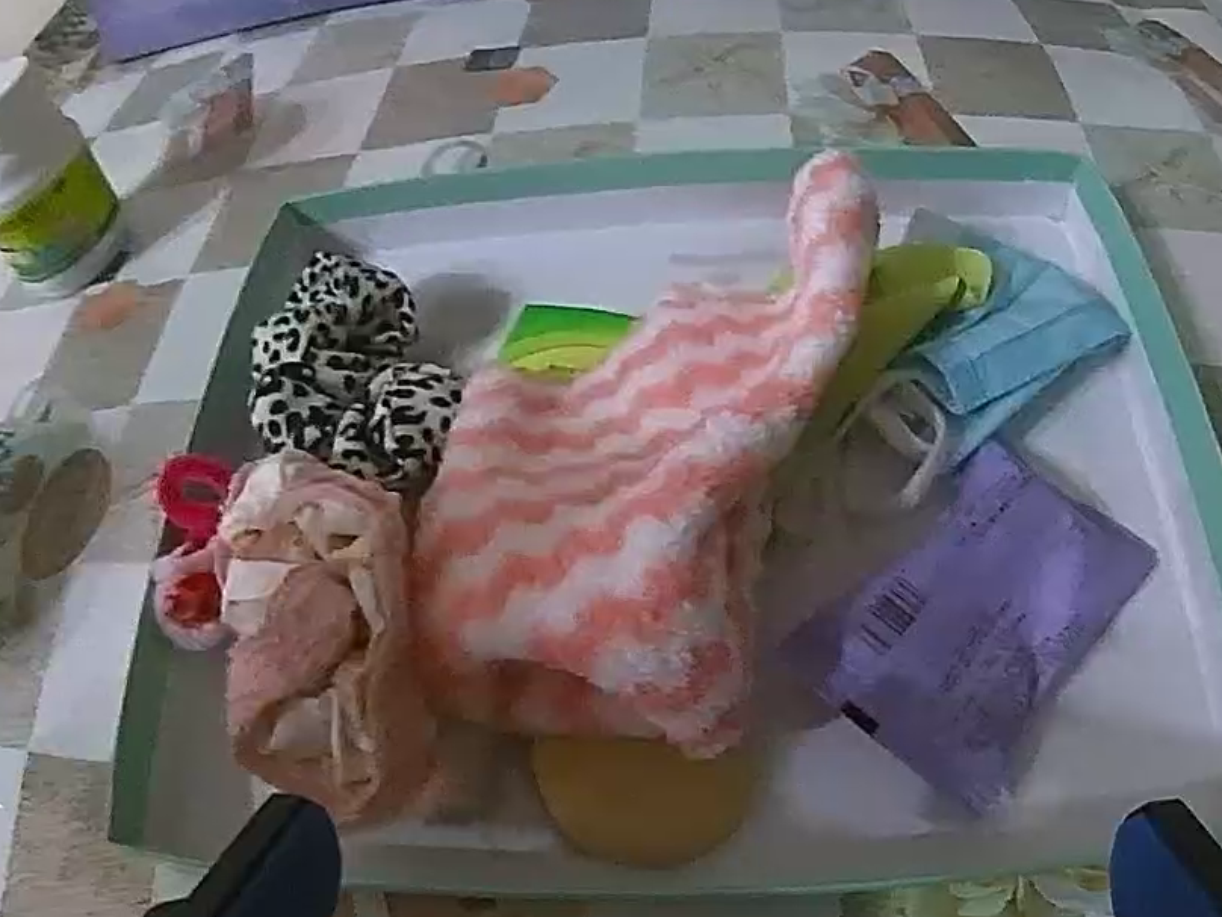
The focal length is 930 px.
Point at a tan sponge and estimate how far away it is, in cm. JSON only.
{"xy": [638, 796], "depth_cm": 21.5}
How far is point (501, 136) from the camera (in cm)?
36.0
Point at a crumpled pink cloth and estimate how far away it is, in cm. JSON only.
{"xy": [315, 628], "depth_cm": 18.7}
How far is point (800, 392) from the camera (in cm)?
20.4
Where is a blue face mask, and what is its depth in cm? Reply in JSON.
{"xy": [1020, 341], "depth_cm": 25.9}
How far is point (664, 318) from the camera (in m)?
0.241
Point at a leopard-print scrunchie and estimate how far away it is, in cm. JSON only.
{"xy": [351, 369], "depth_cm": 26.4}
